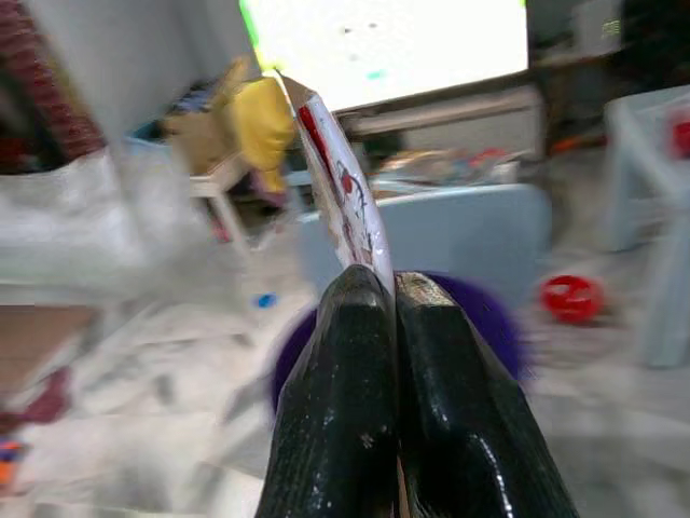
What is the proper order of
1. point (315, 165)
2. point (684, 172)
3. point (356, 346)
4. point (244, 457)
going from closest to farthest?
point (356, 346)
point (315, 165)
point (684, 172)
point (244, 457)

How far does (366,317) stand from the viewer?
0.067 meters

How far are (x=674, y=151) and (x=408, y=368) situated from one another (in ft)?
3.406

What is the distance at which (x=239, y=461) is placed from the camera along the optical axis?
3.556ft

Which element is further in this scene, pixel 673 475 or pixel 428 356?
pixel 673 475

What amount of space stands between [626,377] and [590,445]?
0.195m

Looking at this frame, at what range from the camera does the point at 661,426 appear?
877mm

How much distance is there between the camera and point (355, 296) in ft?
0.239

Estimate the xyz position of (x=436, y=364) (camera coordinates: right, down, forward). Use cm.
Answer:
(1.3, 1.6, 6.3)

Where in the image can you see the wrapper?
(342, 186)

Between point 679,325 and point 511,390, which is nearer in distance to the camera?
point 511,390

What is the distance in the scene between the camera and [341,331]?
0.214ft

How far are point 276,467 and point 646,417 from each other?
1.092 meters

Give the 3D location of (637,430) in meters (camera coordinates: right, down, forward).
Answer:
(0.594, 0.350, 0.883)

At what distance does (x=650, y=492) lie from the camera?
809 millimetres

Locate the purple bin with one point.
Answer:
(497, 335)

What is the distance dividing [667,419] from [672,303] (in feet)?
0.761

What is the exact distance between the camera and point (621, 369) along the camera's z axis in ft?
3.252

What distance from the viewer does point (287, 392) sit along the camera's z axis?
65 millimetres
